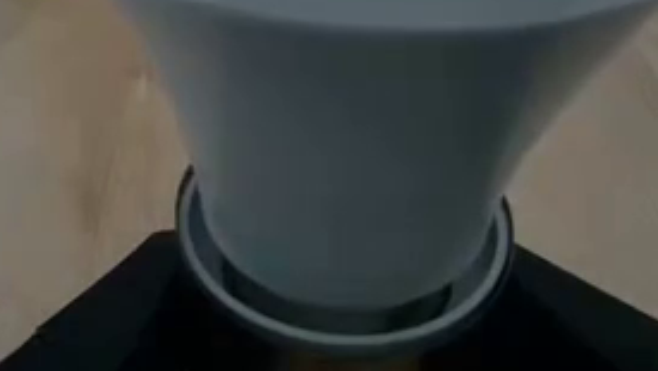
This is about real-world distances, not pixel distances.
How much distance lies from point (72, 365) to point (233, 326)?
0.063ft

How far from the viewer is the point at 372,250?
7.0 centimetres

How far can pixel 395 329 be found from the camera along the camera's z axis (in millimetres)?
80

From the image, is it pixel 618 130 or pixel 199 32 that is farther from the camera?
pixel 618 130

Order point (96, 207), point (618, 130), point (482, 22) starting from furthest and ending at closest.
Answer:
point (618, 130)
point (96, 207)
point (482, 22)

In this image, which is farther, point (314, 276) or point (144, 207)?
point (144, 207)

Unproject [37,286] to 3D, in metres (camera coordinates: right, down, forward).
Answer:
(-0.069, 0.024, 0.179)

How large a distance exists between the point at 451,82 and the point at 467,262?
0.04 m

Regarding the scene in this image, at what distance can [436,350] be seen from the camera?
85 mm

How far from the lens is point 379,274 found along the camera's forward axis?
7.3 centimetres

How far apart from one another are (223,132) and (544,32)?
0.03 metres

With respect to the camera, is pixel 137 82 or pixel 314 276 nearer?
pixel 314 276

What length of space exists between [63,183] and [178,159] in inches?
1.27

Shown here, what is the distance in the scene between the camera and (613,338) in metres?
0.08

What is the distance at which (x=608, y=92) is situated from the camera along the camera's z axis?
0.842 feet

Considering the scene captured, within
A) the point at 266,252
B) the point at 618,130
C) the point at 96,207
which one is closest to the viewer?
the point at 266,252

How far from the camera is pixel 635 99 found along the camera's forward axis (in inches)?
9.99

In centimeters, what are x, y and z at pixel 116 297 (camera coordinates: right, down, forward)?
(-2.3, 1.2, 8.2)

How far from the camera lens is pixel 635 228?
20.8 cm

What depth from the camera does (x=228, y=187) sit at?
6.9cm

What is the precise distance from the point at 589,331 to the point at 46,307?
0.433 ft

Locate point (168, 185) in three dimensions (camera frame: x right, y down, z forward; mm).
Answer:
(-44, 0, 208)

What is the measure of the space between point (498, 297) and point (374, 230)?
0.03 meters
